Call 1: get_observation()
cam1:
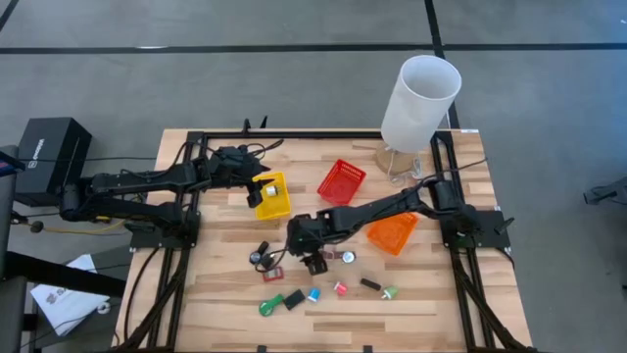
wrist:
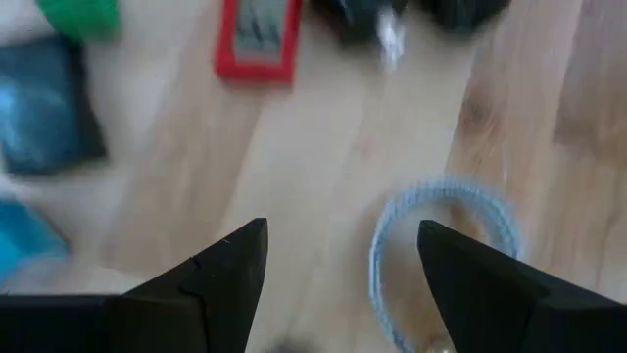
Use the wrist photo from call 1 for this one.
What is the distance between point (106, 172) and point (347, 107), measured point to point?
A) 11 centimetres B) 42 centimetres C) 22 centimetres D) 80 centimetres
A)

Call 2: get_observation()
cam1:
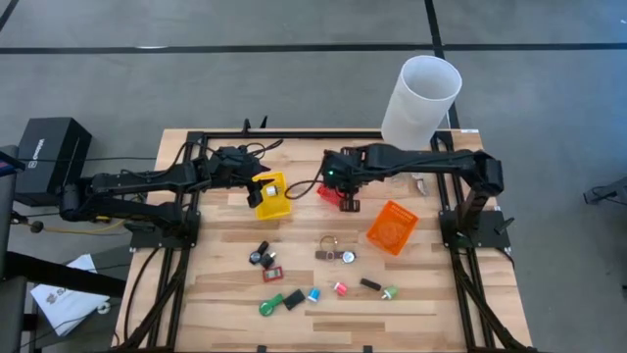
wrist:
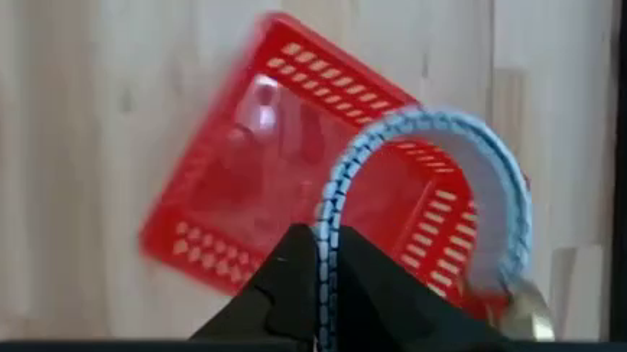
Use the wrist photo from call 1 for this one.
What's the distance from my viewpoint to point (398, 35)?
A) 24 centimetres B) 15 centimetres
B)

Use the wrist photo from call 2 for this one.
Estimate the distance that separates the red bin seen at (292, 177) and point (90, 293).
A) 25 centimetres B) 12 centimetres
B)

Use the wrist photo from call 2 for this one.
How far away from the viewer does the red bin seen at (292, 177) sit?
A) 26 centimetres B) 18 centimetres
A)

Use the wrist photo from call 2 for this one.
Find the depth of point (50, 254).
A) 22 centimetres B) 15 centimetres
A)

